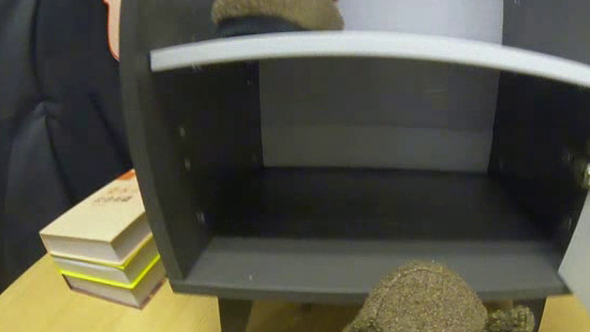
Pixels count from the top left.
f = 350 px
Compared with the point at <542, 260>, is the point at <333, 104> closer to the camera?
no

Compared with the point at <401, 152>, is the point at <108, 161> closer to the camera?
no

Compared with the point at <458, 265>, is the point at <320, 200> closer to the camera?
no

